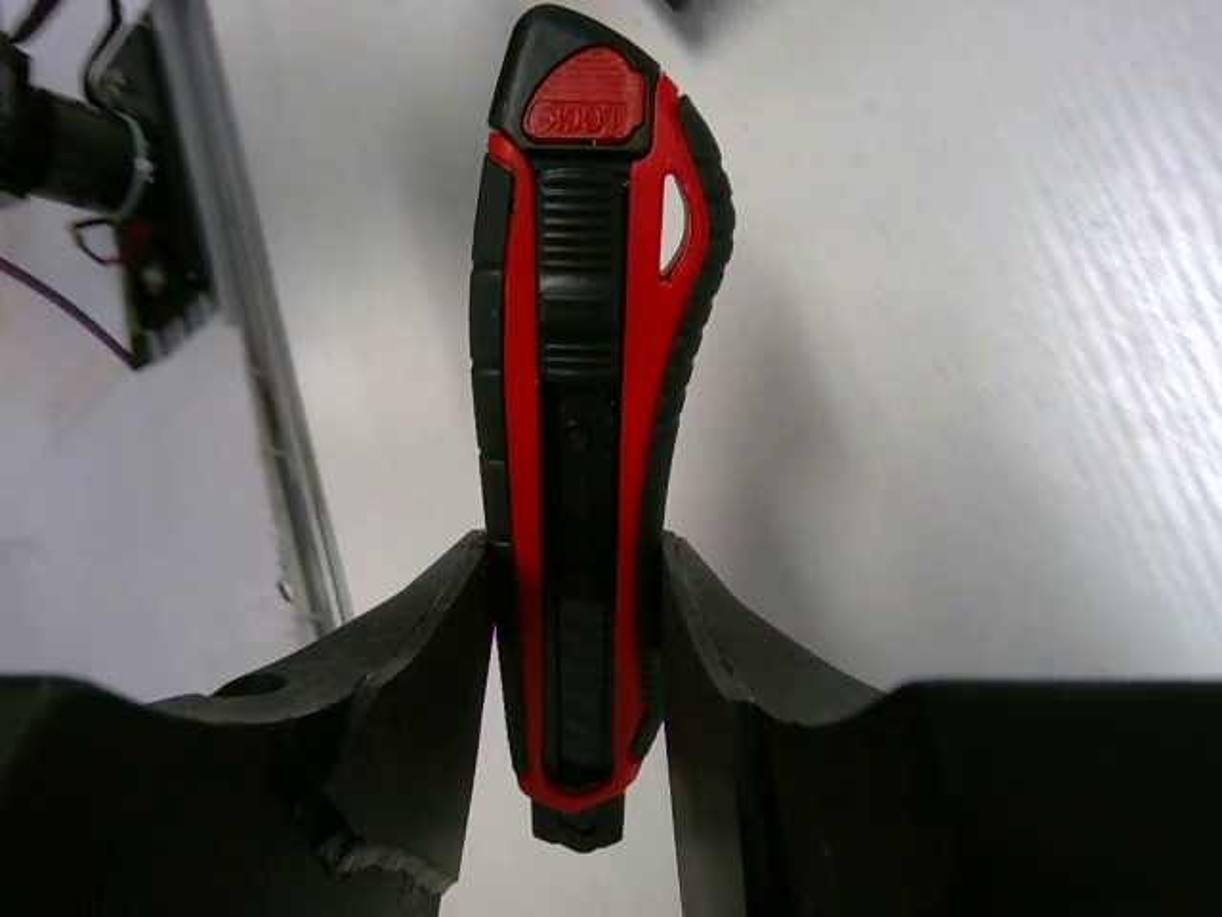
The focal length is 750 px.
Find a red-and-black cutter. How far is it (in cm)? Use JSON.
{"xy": [583, 383], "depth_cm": 12.1}
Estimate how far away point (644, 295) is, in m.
0.117
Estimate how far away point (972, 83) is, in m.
0.222
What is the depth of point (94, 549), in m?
0.522
